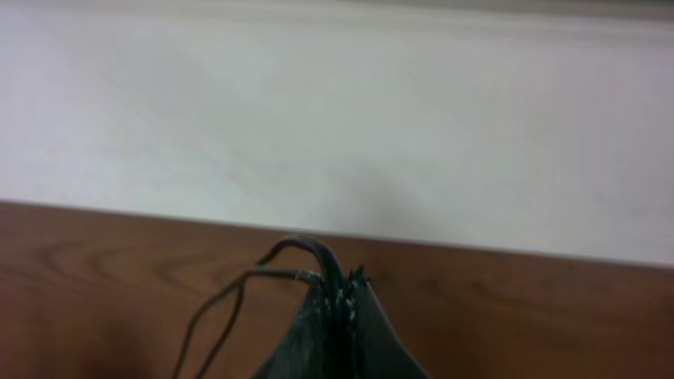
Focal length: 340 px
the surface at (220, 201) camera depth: 55cm.
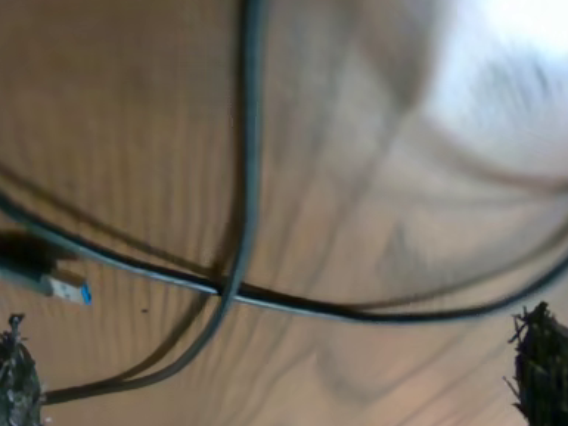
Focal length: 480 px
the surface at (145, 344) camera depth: 20cm.
